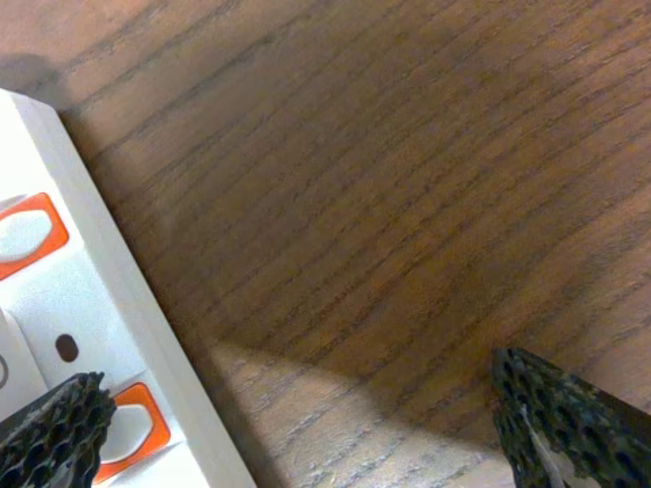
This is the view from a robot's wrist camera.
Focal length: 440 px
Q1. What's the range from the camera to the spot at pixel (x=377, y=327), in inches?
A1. 4.3

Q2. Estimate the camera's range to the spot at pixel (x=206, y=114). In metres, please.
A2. 0.117

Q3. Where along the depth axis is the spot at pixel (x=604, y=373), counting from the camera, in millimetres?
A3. 100

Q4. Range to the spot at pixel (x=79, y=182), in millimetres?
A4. 114

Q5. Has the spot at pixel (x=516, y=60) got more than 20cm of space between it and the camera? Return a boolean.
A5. False

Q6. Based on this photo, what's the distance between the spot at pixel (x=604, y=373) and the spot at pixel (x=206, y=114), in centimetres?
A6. 11.2

